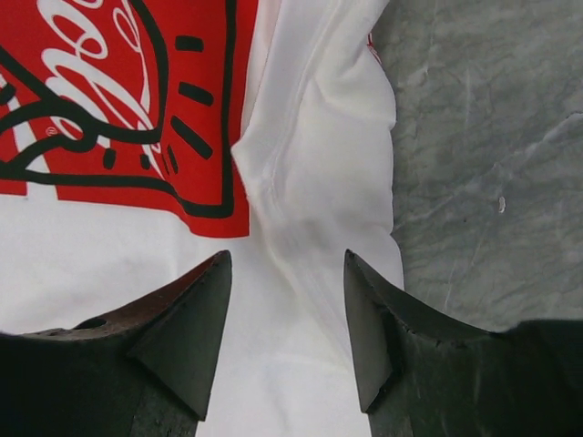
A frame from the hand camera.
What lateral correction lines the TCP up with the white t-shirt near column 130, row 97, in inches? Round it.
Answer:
3 inches left.
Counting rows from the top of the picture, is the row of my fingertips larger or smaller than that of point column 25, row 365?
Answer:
Smaller.
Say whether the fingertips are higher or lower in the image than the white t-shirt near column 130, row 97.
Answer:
Lower.
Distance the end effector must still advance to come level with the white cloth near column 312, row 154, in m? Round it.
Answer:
0.06 meters.
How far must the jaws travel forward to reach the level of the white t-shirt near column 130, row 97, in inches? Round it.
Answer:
3 inches.
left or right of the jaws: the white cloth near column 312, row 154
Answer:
Right.
